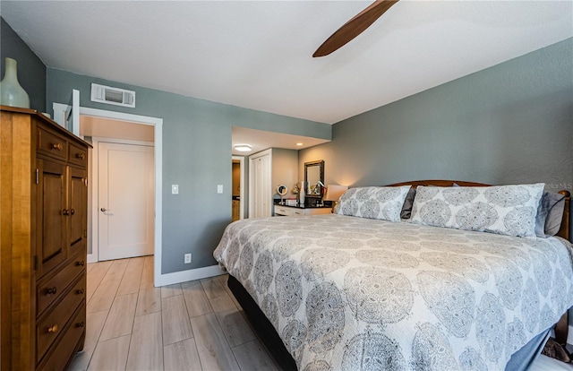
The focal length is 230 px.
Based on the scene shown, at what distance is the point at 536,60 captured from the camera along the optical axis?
74.1 inches

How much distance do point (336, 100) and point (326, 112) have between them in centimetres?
47

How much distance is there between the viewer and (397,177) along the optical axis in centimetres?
295

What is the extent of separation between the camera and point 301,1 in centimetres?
138

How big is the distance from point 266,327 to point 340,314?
835mm

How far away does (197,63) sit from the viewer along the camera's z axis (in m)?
2.10

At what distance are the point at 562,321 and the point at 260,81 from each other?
326 cm

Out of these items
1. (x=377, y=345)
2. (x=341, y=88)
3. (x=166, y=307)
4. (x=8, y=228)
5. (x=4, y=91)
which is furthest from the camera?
(x=341, y=88)

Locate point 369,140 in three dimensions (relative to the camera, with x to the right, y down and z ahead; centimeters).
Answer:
(123, -67, 336)

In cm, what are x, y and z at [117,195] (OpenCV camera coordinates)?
(-280, 17, 375)

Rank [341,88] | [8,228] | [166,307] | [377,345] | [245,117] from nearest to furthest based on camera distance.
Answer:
[377,345], [8,228], [166,307], [341,88], [245,117]

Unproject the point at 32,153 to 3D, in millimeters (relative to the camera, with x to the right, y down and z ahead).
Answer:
(-1069, -134, 950)

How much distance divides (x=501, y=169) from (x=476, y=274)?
66.2 inches

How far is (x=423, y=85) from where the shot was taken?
2.53 m

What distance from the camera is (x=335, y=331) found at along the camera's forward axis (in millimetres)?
860

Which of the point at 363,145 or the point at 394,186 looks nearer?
the point at 394,186

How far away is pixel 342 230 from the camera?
1812mm

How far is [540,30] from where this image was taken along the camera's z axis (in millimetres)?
1654

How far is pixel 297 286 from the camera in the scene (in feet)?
3.76

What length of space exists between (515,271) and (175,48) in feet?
8.80

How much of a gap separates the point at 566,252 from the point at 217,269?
10.8 ft

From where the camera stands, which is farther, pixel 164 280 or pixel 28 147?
pixel 164 280

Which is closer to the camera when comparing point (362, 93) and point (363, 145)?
point (362, 93)
